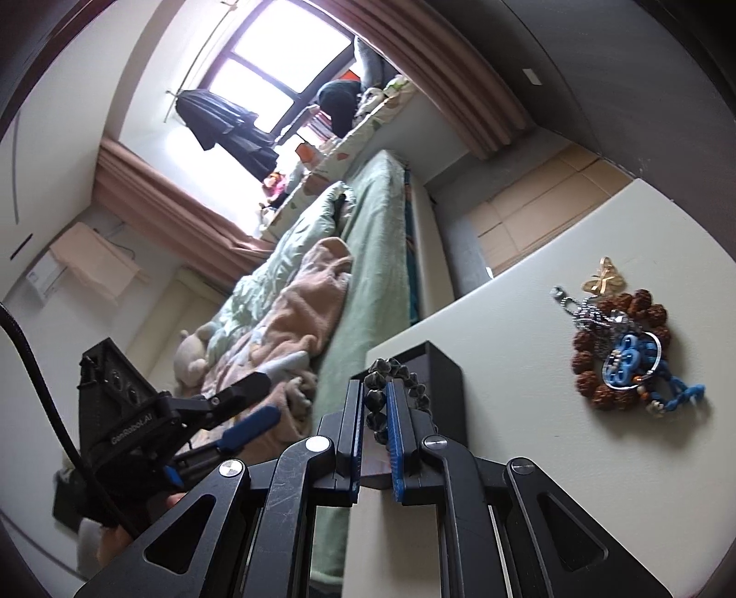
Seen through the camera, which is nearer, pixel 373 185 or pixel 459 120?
pixel 373 185

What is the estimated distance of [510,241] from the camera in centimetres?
95.1

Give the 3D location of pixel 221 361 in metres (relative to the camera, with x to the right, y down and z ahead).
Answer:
(-0.690, 0.202, 1.164)

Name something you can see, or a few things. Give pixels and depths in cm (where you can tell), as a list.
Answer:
- dark faceted bead bracelet [391,373]
- worktop [583,468]: 13.3 cm
- black box [446,373]: 24.3 cm

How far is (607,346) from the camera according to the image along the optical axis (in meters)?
0.15

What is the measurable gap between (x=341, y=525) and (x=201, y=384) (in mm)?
1396

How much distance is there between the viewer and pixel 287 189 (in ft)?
6.96

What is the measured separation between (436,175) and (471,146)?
0.35m

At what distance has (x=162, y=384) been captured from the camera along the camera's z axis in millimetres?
1706

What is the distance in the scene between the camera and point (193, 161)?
186.2 cm

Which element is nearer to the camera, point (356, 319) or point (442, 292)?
point (356, 319)

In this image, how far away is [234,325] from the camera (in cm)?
121.3

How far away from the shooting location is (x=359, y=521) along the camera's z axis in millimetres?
244

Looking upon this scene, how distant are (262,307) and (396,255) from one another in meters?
0.59

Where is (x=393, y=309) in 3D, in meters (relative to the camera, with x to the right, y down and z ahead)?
(0.042, -0.014, 0.550)

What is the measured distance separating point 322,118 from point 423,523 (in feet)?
8.53

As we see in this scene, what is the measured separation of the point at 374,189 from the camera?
38.75 inches

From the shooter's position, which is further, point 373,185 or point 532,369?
point 373,185
